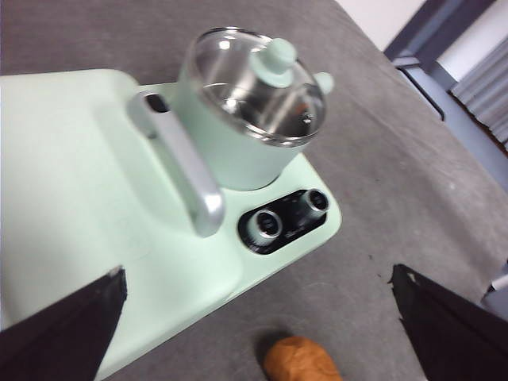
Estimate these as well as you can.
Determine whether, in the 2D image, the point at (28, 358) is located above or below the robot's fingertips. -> In the 2D image, the point at (28, 358) is below the robot's fingertips.
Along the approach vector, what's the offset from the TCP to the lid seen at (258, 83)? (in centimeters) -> 27.2 cm along the approach axis.
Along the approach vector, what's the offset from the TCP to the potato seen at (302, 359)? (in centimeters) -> 16.5 cm along the approach axis.
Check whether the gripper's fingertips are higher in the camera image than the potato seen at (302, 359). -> Yes.
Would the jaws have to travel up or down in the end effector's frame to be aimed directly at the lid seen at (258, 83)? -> You'd move up.
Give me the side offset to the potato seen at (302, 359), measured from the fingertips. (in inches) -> About 1.6 in to the right, I think.
